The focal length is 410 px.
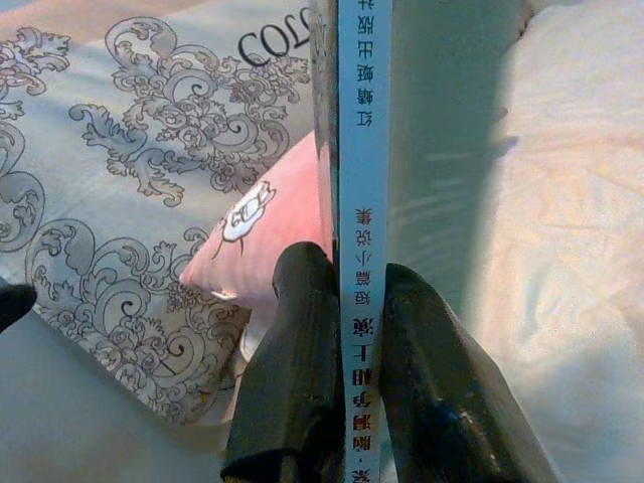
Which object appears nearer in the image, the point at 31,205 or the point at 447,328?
the point at 447,328

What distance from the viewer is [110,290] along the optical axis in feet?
1.645

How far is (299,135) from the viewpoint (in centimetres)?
64.9

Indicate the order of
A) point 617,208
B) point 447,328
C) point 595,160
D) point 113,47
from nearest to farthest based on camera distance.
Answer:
point 447,328
point 617,208
point 595,160
point 113,47

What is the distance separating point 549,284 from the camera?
306mm

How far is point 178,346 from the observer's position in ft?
1.682

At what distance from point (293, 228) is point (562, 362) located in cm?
23.3

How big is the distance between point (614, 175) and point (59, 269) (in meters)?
0.616

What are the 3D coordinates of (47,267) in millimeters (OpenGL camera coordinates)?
(-334, -38, -493)

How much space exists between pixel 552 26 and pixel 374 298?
1.219 metres

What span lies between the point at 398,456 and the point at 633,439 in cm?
21.3

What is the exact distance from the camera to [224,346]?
531 mm

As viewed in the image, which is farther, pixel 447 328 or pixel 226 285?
pixel 226 285

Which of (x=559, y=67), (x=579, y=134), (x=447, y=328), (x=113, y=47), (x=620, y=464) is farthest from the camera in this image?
(x=559, y=67)

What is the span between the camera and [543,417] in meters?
0.238

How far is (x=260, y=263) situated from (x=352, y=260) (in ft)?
1.056

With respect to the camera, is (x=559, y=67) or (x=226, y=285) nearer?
(x=226, y=285)

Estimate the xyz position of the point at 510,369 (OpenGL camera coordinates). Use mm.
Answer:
(126, -89, -268)

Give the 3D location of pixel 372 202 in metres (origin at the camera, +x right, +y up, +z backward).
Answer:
(0.009, 0.006, -0.072)

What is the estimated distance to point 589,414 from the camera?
0.226 m

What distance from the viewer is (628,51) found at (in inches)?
25.15

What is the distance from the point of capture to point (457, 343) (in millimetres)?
64

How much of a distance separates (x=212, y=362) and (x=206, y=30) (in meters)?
0.494
